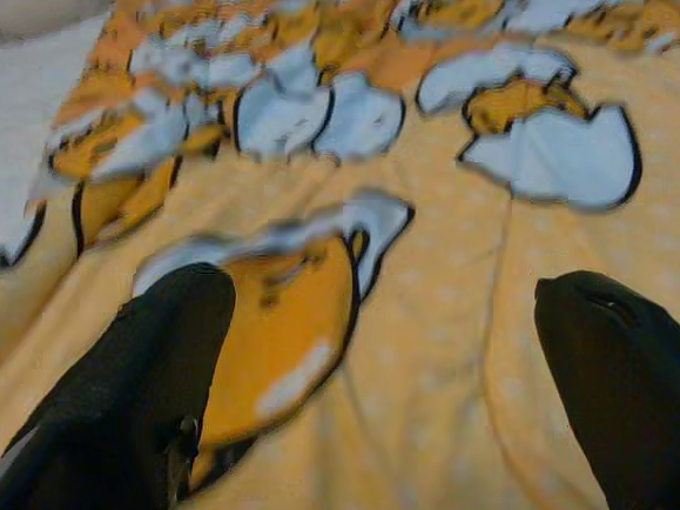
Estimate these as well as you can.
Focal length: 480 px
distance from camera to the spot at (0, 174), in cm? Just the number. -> 56.4
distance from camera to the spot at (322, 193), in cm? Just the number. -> 35.2
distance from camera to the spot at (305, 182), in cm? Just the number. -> 36.5
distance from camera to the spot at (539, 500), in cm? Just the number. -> 19.8
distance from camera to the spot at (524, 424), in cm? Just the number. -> 21.3
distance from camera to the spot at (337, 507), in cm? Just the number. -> 22.3
